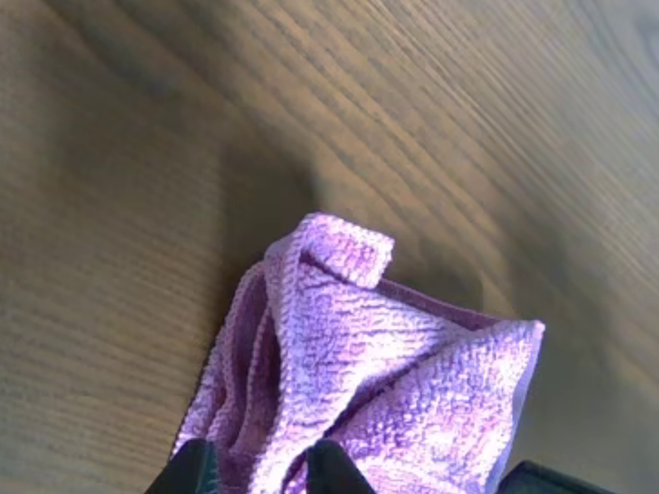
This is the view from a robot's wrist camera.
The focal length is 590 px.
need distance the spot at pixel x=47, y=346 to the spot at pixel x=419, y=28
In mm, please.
221 mm
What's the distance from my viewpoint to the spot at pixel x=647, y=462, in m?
0.452 m
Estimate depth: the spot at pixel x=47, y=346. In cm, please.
17.3 cm
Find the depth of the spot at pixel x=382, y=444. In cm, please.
17.8 cm
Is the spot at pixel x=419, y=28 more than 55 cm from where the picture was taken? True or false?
false
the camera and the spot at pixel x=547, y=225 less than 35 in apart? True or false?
true
